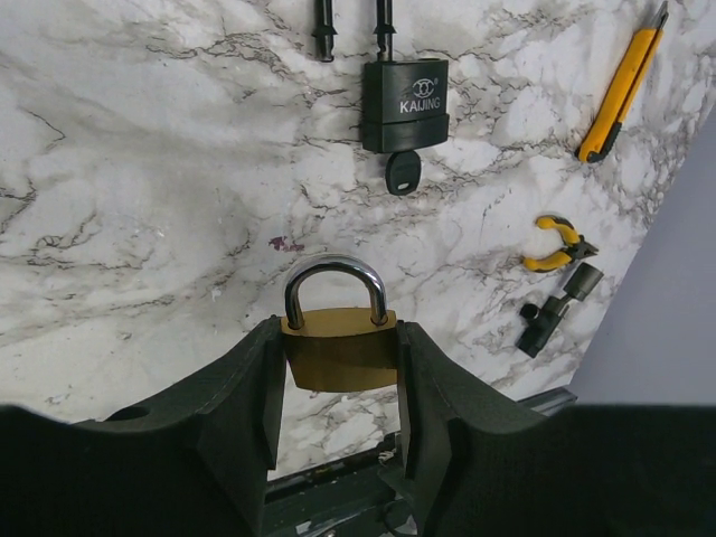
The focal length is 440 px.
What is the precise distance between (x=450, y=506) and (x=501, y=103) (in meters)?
0.324

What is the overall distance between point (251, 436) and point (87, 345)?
0.589ft

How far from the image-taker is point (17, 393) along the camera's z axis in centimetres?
21.4

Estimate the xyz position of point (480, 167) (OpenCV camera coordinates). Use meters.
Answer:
(0.094, -0.084, 0.347)

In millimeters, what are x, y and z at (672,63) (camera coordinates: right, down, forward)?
(330, -223, 459)

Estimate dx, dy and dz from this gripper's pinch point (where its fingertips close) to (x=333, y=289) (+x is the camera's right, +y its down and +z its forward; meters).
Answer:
(-0.013, -0.008, 0.161)

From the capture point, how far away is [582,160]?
16.50 inches

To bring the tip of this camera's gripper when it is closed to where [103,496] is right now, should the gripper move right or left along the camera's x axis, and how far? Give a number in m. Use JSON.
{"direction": "left", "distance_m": 0.020}

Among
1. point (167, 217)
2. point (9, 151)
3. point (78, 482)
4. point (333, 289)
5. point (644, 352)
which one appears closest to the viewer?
point (78, 482)

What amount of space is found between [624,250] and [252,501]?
0.654 metres

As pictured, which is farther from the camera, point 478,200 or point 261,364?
point 478,200

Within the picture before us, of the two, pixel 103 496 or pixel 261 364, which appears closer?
pixel 103 496

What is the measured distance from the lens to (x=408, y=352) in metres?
0.109

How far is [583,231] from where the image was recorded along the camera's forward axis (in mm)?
503

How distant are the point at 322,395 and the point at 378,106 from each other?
22.5 cm

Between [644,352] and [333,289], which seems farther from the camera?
[644,352]

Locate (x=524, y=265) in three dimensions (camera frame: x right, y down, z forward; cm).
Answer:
(16.7, -0.9, 45.1)

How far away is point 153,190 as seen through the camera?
211 mm

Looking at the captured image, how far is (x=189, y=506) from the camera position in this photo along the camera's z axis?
63 mm

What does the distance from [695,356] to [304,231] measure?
61.8cm

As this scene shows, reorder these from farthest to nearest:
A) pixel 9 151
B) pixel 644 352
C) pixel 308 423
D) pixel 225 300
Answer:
1. pixel 644 352
2. pixel 308 423
3. pixel 225 300
4. pixel 9 151

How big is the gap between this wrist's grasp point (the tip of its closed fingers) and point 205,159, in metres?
0.126

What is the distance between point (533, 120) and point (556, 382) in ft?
1.504

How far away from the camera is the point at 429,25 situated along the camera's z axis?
26.2cm

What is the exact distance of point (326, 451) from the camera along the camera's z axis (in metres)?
0.390

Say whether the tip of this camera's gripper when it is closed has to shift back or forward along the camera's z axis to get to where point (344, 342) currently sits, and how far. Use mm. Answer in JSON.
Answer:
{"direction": "back", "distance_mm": 22}

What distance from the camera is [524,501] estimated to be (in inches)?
1.55
